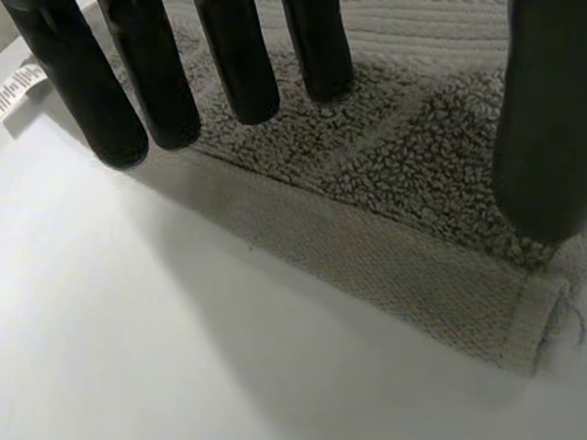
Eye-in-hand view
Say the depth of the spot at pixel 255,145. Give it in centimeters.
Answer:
17.7 cm
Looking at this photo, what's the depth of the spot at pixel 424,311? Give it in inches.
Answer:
4.5 in
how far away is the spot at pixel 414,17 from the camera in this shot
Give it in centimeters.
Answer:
17.2 cm
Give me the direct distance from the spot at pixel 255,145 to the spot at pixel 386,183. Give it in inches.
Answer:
2.2 in
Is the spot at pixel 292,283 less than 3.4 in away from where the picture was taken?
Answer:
No
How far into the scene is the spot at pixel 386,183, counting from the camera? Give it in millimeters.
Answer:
139 mm
